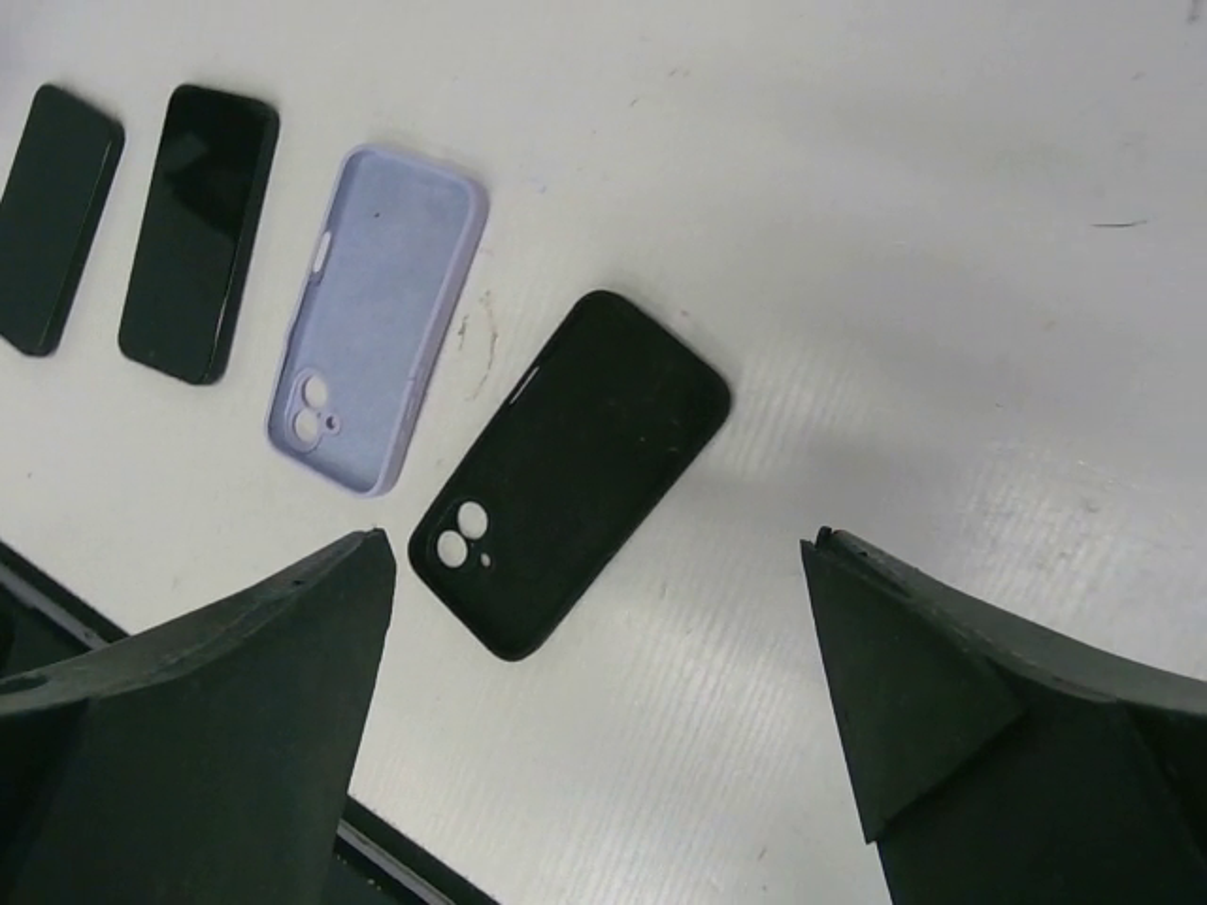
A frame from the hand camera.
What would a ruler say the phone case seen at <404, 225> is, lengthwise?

15.3 cm

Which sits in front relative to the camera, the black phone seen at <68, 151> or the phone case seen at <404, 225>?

the phone case

